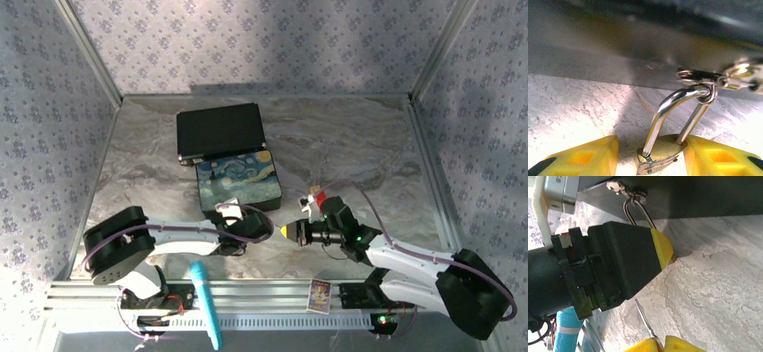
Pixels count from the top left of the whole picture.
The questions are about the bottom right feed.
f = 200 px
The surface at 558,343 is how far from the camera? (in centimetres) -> Maybe 30 cm.
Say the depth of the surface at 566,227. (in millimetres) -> The surface at 566,227 sits about 552 mm away.
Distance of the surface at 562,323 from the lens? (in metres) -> It's 0.30 m away.
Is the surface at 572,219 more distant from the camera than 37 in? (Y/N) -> N.
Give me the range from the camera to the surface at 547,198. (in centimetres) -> Roughly 16 cm from the viewpoint.
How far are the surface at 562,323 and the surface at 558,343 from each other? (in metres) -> Roughly 0.03 m.
